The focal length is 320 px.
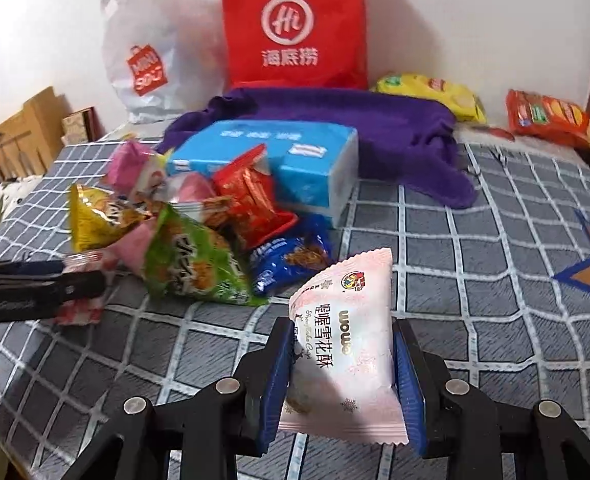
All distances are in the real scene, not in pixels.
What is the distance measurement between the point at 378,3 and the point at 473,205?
42.5 cm

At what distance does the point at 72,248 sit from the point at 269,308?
217 millimetres

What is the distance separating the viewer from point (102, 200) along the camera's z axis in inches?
9.33

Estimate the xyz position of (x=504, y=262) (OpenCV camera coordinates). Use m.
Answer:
(0.154, 0.017, 0.196)

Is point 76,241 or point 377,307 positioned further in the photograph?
point 76,241

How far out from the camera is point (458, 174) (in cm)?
25.5

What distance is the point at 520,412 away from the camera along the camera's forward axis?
57 millimetres

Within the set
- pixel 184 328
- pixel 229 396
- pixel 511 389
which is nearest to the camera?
pixel 229 396

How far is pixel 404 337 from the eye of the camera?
0.319 feet

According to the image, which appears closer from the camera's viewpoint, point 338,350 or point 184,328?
point 338,350

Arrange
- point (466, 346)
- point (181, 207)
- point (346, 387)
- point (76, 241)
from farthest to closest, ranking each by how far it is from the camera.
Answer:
point (76, 241)
point (181, 207)
point (466, 346)
point (346, 387)

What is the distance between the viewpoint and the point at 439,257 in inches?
8.35

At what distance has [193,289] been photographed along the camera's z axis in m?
0.190

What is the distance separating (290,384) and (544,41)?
2.132ft

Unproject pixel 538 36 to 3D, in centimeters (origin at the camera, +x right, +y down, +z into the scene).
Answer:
(41.5, -37.7, 34.6)

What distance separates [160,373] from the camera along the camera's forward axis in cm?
16.7

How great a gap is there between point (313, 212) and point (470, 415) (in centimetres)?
19.5

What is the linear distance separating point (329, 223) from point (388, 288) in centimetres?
13.4

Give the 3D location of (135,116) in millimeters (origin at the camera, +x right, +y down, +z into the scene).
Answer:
(-340, -252, 563)

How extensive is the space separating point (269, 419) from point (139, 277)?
18.3cm

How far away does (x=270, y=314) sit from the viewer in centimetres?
18.7

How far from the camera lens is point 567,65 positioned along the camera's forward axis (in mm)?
353

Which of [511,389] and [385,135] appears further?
[385,135]
